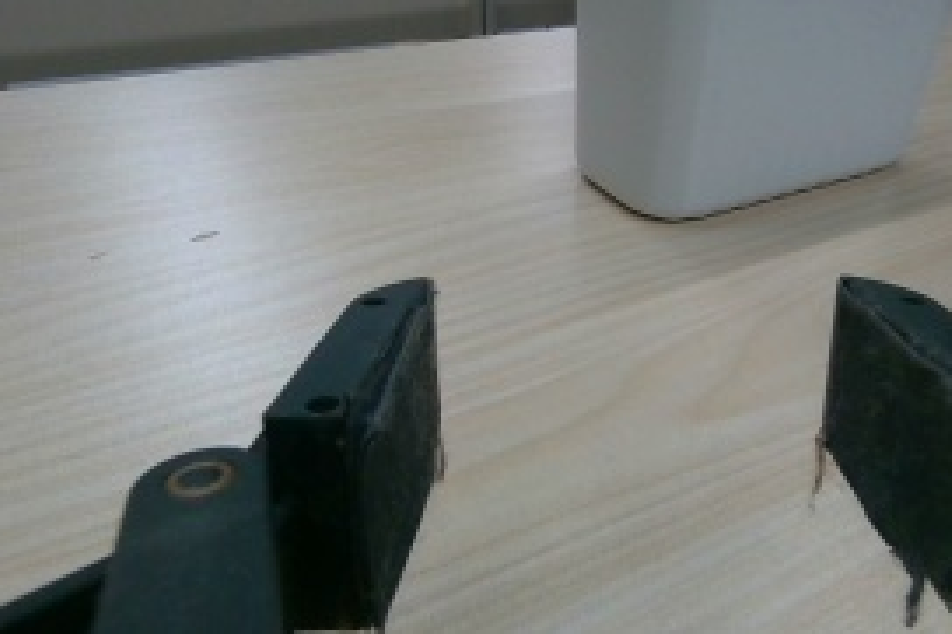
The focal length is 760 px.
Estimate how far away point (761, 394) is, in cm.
20.3
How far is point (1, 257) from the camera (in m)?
0.240
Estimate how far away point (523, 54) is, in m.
0.457
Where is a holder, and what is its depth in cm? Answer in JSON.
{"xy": [778, 29], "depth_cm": 25.2}
